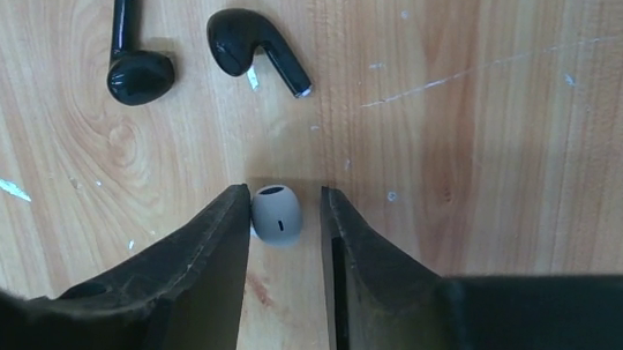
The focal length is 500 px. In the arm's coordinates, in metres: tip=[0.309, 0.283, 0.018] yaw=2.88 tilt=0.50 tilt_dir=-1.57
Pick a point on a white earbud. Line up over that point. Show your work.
White earbud: at (277, 211)
Spot straight below the gripper: (284, 199)
Gap right in the picture ~ -0.001 m
Gap up in the picture ~ -0.002 m
Picture right, in the arm's axes = (cos(yaw), sin(yaw)) = (cos(2.88), sin(2.88)) = (-0.966, 0.259)
Picture up, in the arm's axes = (-sin(yaw), cos(yaw)) = (-0.259, -0.966)
Move = gap right * picture right + gap up * picture up = -0.001 * (-0.966, 0.259) + (-0.002) * (-0.259, -0.966) = (0.001, 0.002) m
New position = tip + move = (0.309, 0.283) + (0.001, 0.002) = (0.310, 0.285) m
Distance to move = sqrt(0.001**2 + 0.002**2) = 0.002 m
Lined up to begin with (within 0.02 m)? 0.002 < 0.02, so yes
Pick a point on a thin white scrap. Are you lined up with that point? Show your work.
Thin white scrap: at (5, 185)
Spot straight below the gripper: (284, 199)
Gap right in the picture ~ -0.103 m
Gap up in the picture ~ -0.008 m (measured parallel to the ground, though from here the point appears above the landing spot)
Picture right, in the arm's axes = (cos(yaw), sin(yaw)) = (cos(2.88), sin(2.88)) = (-0.966, 0.259)
Picture up, in the arm's axes = (-sin(yaw), cos(yaw)) = (-0.259, -0.966)
Move = gap right * picture right + gap up * picture up = -0.103 * (-0.966, 0.259) + (-0.008) * (-0.259, -0.966) = (0.102, -0.019) m
New position = tip + move = (0.309, 0.283) + (0.102, -0.019) = (0.411, 0.264) m
Distance to move = sqrt(0.102**2 + (-0.019)**2) = 0.104 m
Lined up (within 0.02 m)? 0.104 >= 0.02, so no
